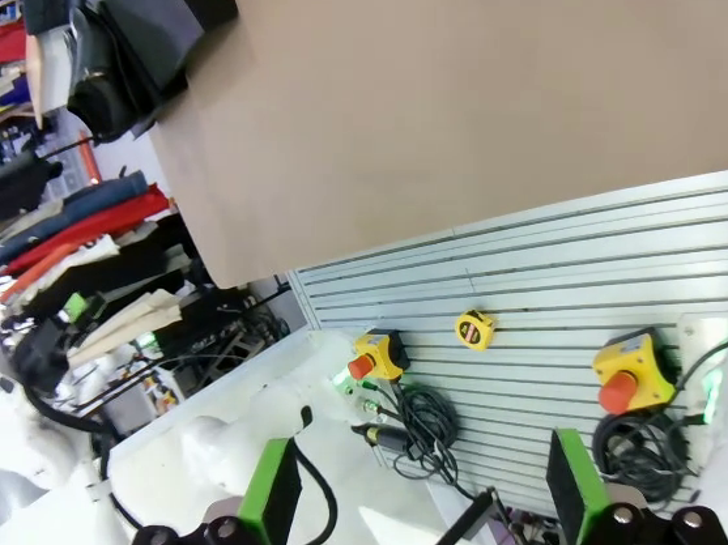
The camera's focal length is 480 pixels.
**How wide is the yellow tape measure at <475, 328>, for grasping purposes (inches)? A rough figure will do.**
2 in

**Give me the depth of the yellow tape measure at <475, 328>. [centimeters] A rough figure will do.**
70 cm

